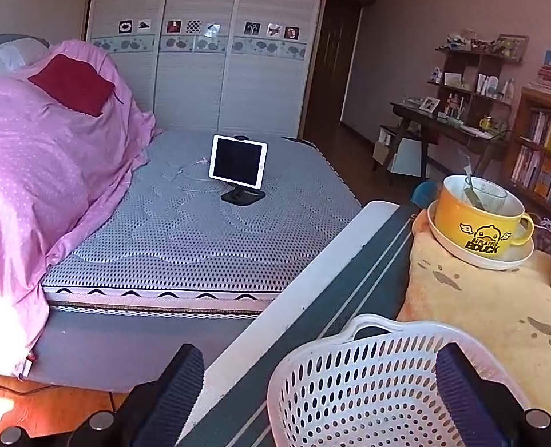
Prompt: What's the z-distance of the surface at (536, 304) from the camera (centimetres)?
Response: Looks like 36.1 centimetres.

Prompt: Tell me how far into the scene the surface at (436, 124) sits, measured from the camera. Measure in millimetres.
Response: About 2254 millimetres from the camera.

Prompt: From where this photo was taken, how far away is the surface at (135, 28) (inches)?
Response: Depth: 115.4 inches.

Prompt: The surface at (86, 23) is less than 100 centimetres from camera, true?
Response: no

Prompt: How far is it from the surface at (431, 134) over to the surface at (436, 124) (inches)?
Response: My estimate is 24.3 inches.

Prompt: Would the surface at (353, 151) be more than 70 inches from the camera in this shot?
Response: yes

